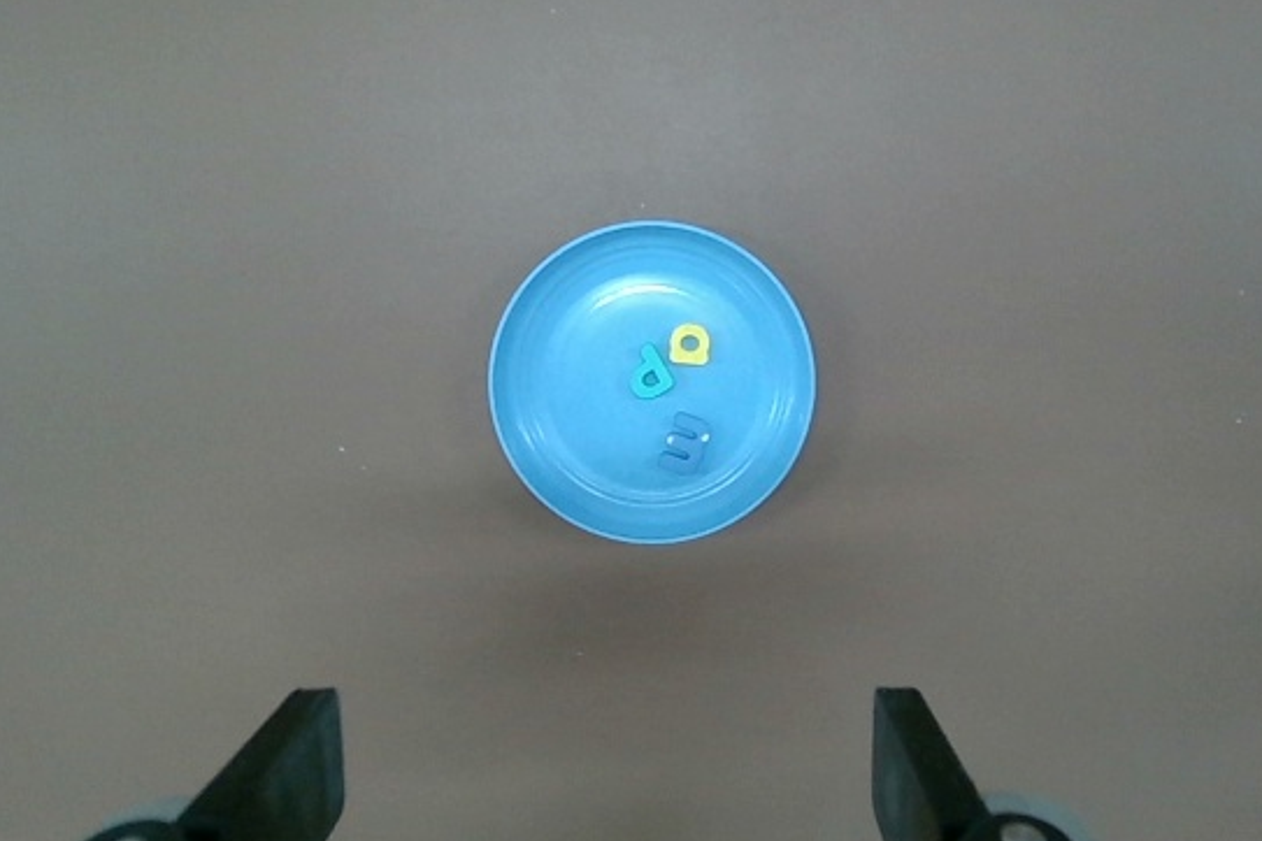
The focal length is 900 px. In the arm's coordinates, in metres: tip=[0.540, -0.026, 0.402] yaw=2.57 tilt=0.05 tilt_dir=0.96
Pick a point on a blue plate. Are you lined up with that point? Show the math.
Blue plate: at (651, 363)
Where the gripper would land: (652, 378)
Offset right in the picture ≈ -0.001 m
Offset up in the picture ≈ 0.010 m
Picture right, in the arm's axes = (cos(yaw), sin(yaw)) = (cos(2.57), sin(2.57)) = (-0.841, 0.541)
Picture up, in the arm's axes = (-sin(yaw), cos(yaw)) = (-0.541, -0.841)
Move = offset right * picture right + offset up * picture up = -0.001 * (-0.841, 0.541) + 0.010 * (-0.541, -0.841) = (-0.005, -0.009) m
Target = tip + move = (0.540, -0.026) + (-0.005, -0.009) = (0.535, -0.035) m
Length of the move = sqrt((-0.005)^2 + (-0.009)^2) = 0.010 m
Lined up (within 0.02 m)? 0.010 < 0.02, so yes
